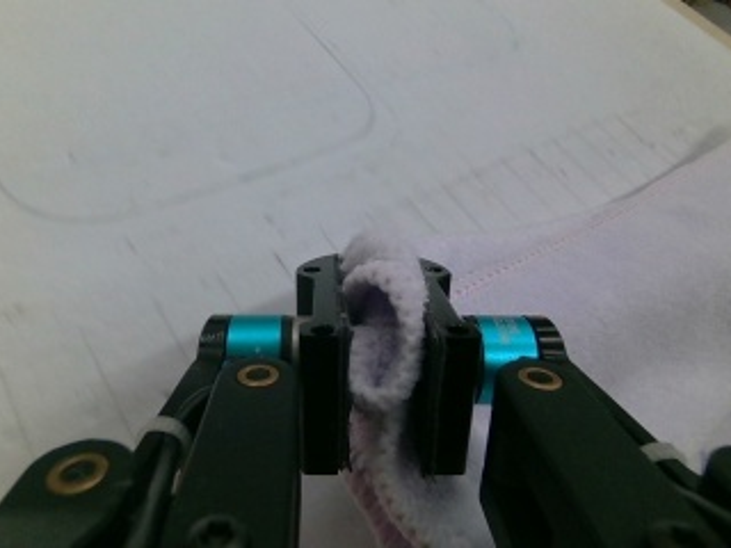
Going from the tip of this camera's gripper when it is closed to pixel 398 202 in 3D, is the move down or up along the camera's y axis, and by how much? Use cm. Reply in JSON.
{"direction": "up", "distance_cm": 3.4}

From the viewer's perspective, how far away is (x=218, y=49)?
0.665ft

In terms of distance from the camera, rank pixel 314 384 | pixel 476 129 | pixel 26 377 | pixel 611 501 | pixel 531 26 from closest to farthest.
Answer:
pixel 611 501
pixel 314 384
pixel 26 377
pixel 476 129
pixel 531 26

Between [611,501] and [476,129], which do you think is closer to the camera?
[611,501]

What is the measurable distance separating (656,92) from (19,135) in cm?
33.5

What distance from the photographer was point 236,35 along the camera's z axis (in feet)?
0.692

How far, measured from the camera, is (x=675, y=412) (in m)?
0.173

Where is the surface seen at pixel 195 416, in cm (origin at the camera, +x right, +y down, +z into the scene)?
(-2.4, 2.0, 6.9)

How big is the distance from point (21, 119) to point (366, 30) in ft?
0.537

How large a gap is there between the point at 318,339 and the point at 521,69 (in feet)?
0.812

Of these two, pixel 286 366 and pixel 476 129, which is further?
pixel 476 129

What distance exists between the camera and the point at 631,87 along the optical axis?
0.306 meters

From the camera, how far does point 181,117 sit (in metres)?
0.174

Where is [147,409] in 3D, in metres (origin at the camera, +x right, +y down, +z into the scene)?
(-0.054, 0.033, 0.117)

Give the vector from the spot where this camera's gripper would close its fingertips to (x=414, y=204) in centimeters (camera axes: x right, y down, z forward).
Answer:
(1.9, -3.4, 7.5)

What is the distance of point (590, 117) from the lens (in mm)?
269

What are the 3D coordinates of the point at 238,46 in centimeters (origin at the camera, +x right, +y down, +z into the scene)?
(-5.5, -9.7, 20.7)

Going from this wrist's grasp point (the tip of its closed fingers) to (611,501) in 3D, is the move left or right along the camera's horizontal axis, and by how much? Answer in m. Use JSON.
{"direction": "right", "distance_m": 0.026}

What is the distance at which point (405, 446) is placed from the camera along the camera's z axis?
9.3 centimetres

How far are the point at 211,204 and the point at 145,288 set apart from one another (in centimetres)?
3.8

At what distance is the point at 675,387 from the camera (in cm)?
17.9

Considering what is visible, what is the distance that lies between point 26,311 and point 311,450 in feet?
0.289

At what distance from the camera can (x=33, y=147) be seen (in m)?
0.146

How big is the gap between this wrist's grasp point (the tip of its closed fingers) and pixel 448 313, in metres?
0.029

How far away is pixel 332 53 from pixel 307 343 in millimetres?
185

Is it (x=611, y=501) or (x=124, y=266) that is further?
(x=124, y=266)

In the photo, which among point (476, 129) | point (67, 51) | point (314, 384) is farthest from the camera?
point (476, 129)
